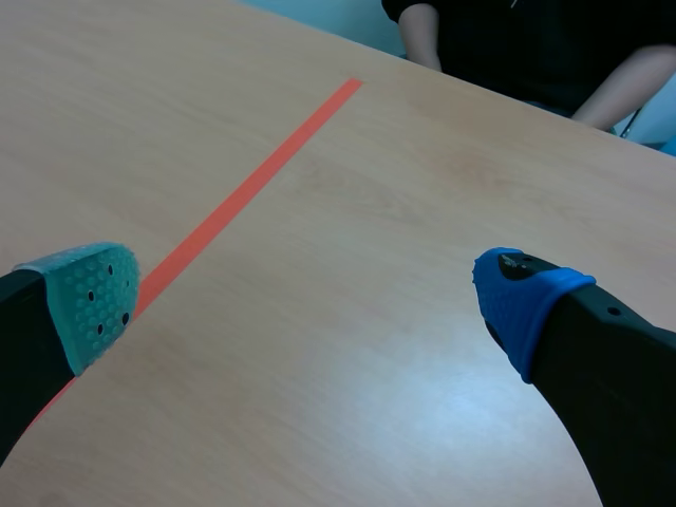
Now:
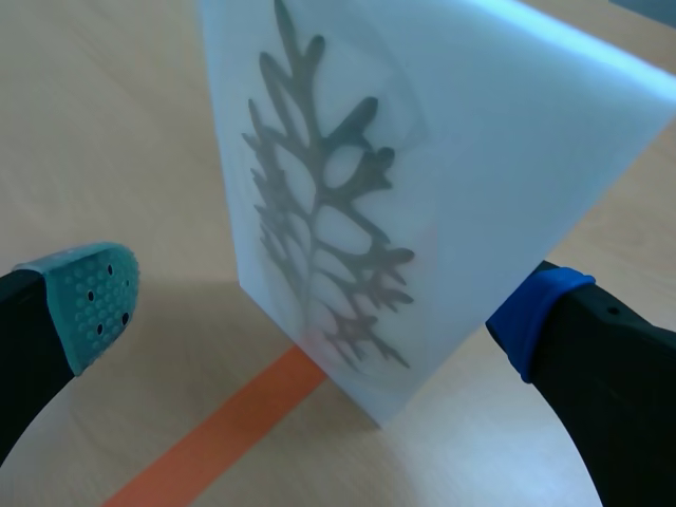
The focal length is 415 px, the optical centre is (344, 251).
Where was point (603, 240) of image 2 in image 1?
[325, 185]
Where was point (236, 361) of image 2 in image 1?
hidden
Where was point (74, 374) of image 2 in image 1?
on the gripper
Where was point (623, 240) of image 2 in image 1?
[336, 183]
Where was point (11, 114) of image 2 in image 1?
out of view
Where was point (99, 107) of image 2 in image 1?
out of view
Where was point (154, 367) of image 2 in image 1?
hidden
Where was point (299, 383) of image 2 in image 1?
[155, 288]
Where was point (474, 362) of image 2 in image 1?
[249, 259]
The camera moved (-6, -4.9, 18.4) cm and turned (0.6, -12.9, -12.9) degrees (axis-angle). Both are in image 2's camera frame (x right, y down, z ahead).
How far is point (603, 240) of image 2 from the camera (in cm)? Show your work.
Match in image 1: (325, 185)
Lens distortion: small
Corrected for the turn = (325, 185) rotated by (-0.6, 12.9, 12.9) degrees = (434, 196)
Disparity in x = 434 − 603 = -169 px
Pixels from centre = 434 − 344 = 90 px
Depth = (focal length × move right − pixels from centre × move ahead) ÷ disparity = (415 × (-6) − 90 × 18.4) ÷ (-169) = (-2490 − 1656) ÷ (-169) = -4146 ÷ (-169) = 24.5 cm
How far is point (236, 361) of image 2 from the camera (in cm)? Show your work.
Match in image 1: hidden, so can't triangulate
Depth by eye ≈ 17.9 cm
